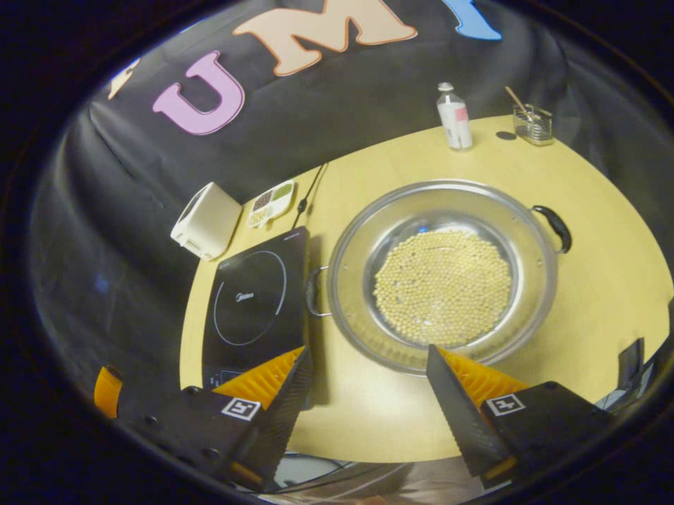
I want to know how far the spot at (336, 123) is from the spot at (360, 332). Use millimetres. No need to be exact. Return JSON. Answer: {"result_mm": 573}
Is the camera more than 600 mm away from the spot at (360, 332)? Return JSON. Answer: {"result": false}
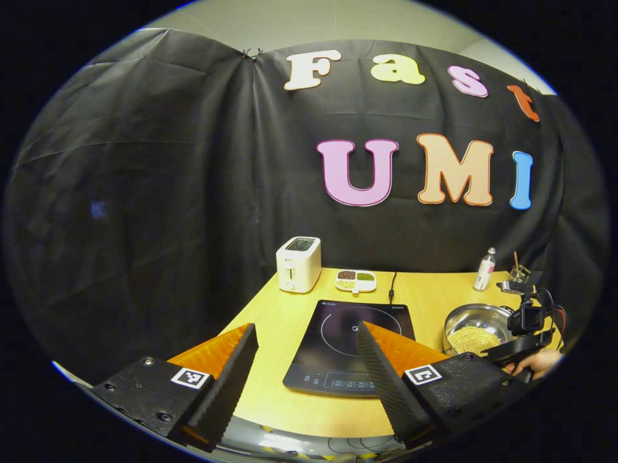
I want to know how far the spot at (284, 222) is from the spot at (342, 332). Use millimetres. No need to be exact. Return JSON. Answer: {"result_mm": 572}
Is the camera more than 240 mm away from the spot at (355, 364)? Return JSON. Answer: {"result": true}
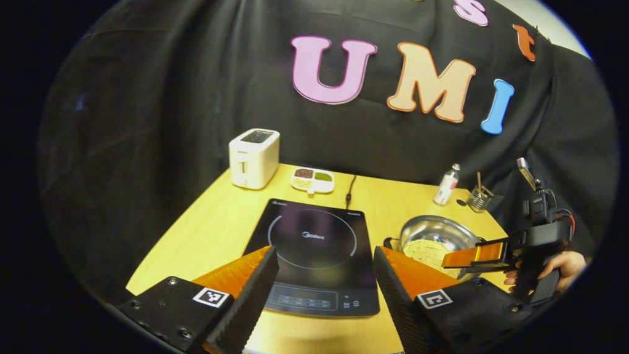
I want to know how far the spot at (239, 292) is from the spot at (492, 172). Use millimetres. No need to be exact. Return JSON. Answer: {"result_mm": 1065}
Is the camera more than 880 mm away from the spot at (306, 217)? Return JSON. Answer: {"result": false}
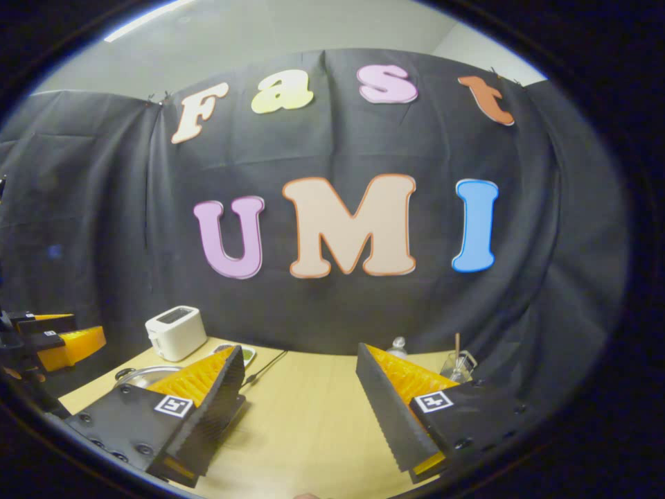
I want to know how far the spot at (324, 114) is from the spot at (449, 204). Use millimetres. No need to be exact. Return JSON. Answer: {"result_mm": 492}
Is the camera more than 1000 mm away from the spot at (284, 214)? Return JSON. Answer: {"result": false}
